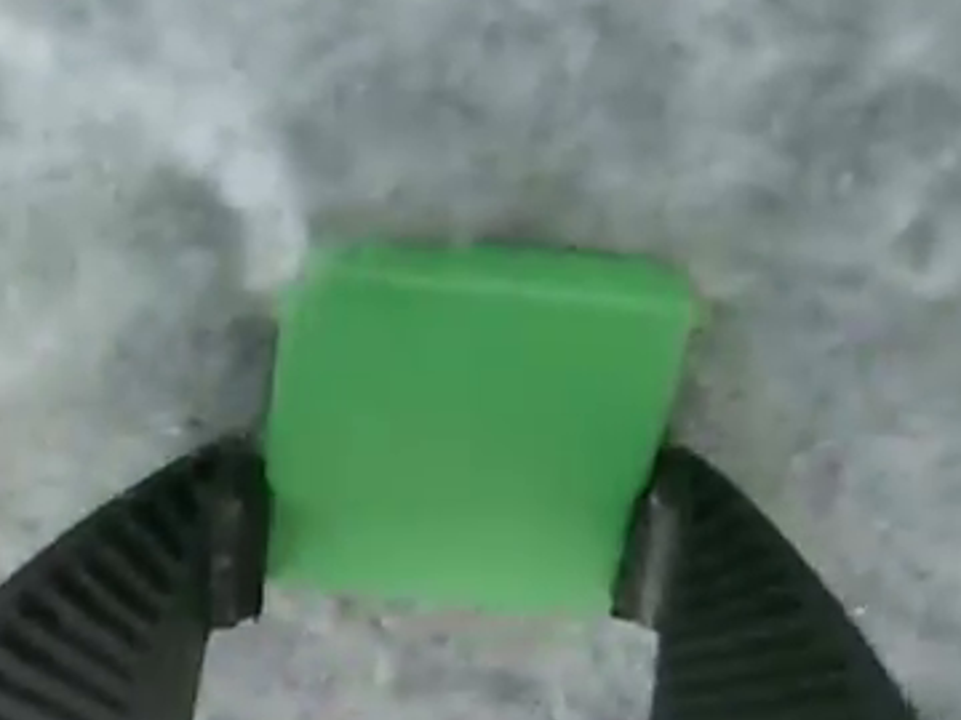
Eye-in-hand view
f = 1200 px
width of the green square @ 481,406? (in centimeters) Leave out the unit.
3.5

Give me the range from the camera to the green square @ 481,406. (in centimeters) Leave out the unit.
10.7

